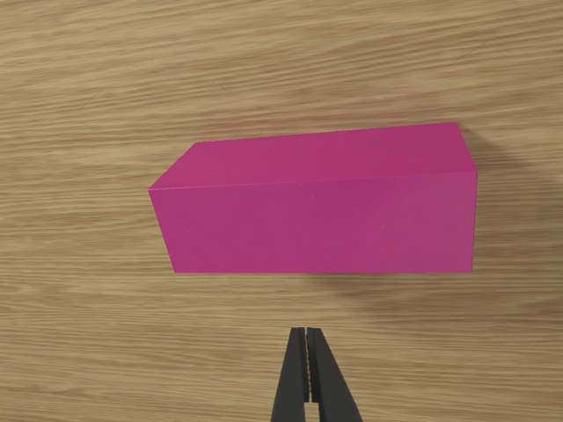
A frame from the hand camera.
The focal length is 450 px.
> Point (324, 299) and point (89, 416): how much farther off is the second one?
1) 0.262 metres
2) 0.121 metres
2
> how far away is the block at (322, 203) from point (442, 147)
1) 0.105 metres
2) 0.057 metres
2
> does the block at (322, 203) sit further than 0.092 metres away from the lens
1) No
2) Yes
2
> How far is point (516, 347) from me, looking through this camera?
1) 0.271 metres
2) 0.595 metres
1
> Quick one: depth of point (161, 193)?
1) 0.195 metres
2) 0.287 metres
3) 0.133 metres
1
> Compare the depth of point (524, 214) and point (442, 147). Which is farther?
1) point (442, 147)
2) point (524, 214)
2
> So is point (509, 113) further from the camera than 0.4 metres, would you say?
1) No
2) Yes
1
